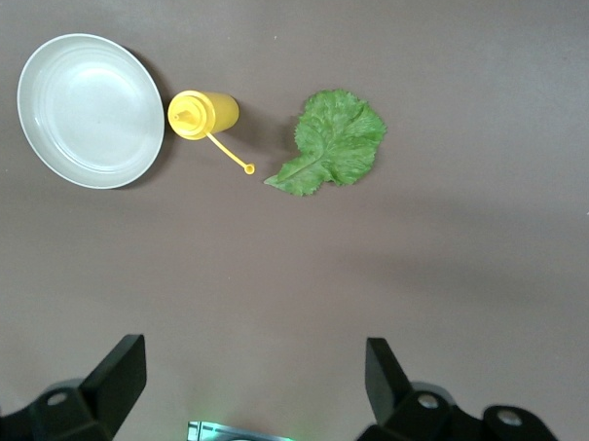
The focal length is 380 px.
Report the distance the leaf lies ahead of the fingertips along the gripper's heading.
=> 34.2 centimetres more.
The yellow squeeze bottle, left of the hand or right of it?
=> Left, I think.
If the gripper were to line up with the leaf, would it shift left or right?
=> I'd say right.
The leaf relative to the end effector axis, up/down, as seen from the wrist camera?
=> Move 12.1 centimetres up.
How far must you still advance to be level with the yellow squeeze bottle?
=> Around 21.2 centimetres to go.
